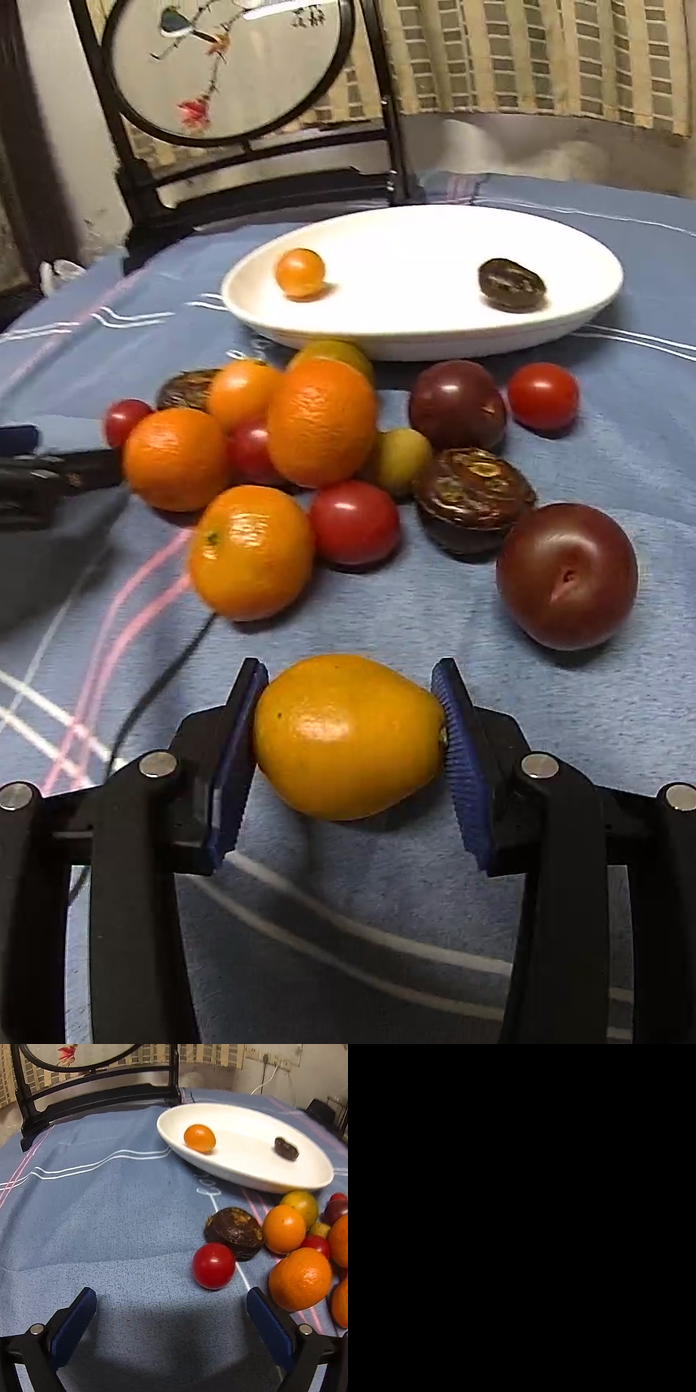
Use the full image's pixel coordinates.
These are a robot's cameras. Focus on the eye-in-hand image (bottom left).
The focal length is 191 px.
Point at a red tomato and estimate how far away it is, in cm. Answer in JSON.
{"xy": [213, 1265], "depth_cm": 11.0}
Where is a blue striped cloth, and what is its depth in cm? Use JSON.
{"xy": [65, 1219], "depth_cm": 16.0}
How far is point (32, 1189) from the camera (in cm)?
18.8
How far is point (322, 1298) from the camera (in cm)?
8.8
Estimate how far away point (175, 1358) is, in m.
0.097
